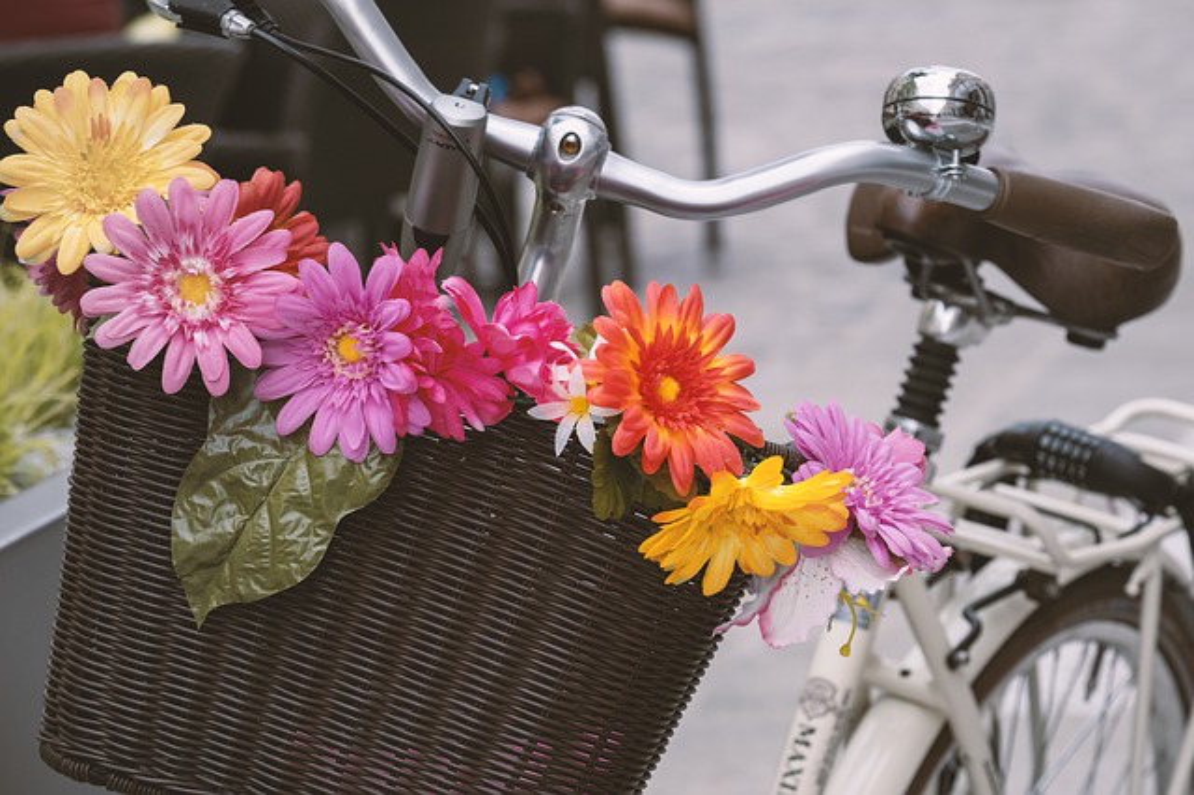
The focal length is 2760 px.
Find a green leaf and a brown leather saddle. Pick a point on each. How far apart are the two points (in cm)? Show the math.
Green leaf: pixel (260, 504), depth: about 135.8 cm
Brown leather saddle: pixel (1015, 252), depth: about 182.6 cm
Gap in the image plane: about 46.7 cm
Depth gap = 182.6 - 135.8 = 46.8 cm
Distance = sqrt(gap in the image plane^2 + depth gap^2) = sqrt(46.7^2 + 46.8^2) = 66.1 cm
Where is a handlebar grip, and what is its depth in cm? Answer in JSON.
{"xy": [1084, 219], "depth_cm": 157.9}
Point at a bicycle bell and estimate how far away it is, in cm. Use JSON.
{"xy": [939, 111], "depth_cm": 146.6}
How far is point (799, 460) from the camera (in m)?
1.387
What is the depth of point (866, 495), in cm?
137.4
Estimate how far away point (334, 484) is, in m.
1.348
